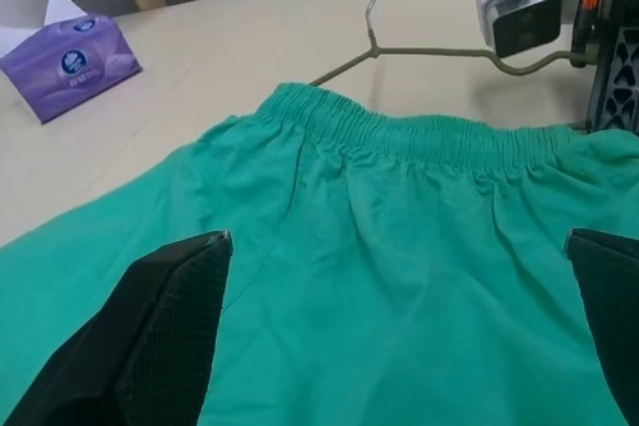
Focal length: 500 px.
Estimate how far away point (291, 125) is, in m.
0.30
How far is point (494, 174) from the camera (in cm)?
24.3
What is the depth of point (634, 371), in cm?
8.1
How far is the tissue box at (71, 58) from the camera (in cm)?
50.0
